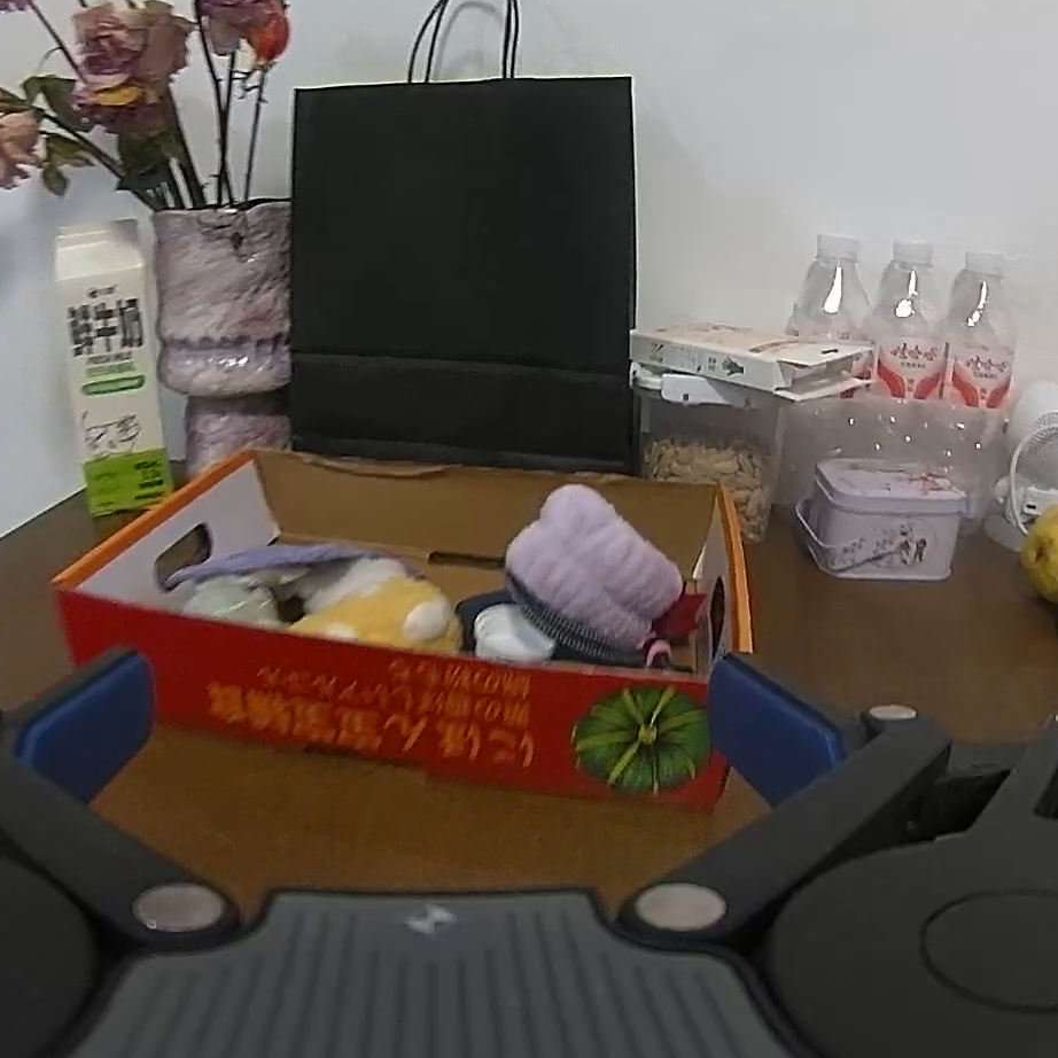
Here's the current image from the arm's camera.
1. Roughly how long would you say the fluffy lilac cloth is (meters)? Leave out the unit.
0.076
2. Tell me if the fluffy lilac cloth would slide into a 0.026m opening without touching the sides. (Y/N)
N
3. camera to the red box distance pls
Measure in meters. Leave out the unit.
0.343
